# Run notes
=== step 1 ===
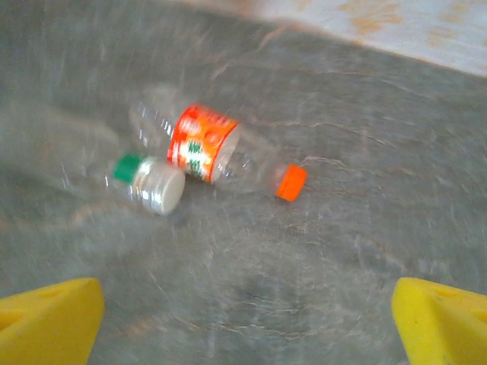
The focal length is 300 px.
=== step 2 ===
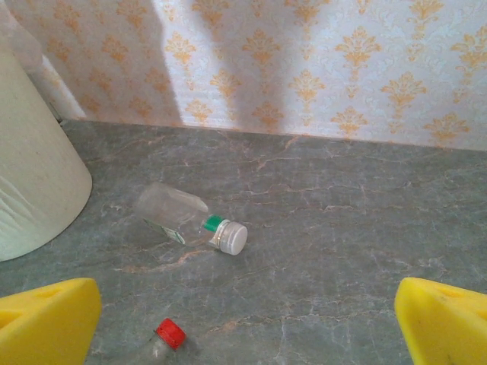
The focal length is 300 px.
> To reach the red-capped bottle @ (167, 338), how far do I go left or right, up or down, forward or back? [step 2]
81 millimetres left, 205 millimetres down, 131 millimetres forward
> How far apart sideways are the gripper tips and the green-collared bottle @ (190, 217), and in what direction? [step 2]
73 millimetres left
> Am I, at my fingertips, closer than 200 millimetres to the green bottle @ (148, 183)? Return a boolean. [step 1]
True
